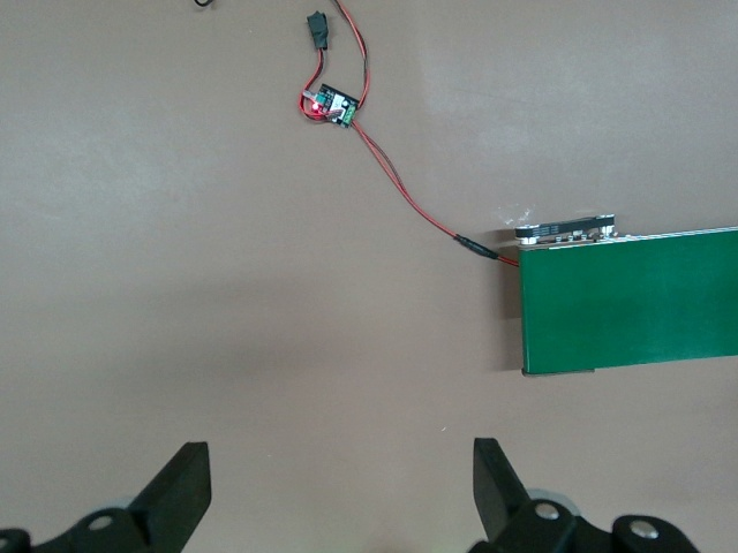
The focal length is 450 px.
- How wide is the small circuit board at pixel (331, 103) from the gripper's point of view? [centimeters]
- It measures about 3 centimeters.
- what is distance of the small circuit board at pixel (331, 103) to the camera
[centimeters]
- I'd estimate 53 centimeters.
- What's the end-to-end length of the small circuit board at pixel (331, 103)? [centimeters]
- I'd say 5 centimeters.
